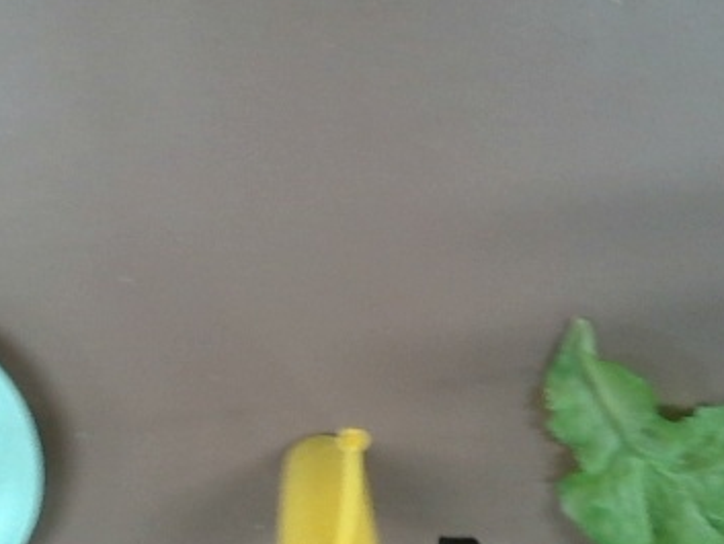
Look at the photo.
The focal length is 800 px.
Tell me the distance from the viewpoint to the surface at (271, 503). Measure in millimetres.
Somewhere near 490 millimetres.
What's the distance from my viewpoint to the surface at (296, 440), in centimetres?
Roughly 48.3 centimetres.
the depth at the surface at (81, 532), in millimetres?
Depth: 484 millimetres.
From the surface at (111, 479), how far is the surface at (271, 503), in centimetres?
Roughly 10.1 centimetres in a straight line.
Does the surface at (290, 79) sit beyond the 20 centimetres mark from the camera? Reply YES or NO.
YES.
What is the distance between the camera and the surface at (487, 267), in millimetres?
About 471 millimetres from the camera.
